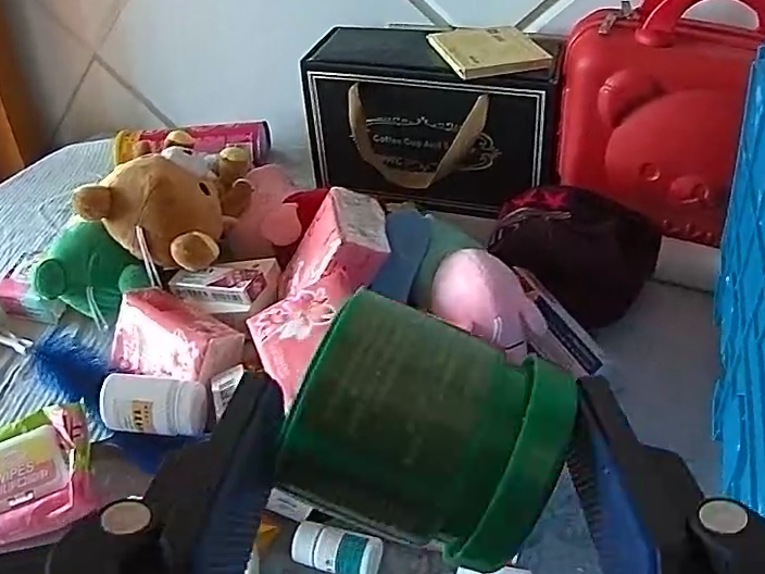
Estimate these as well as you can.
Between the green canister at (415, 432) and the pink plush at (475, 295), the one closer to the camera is the green canister.
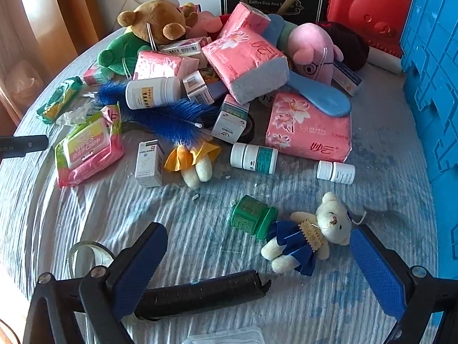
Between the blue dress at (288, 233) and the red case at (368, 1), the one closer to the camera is the blue dress.
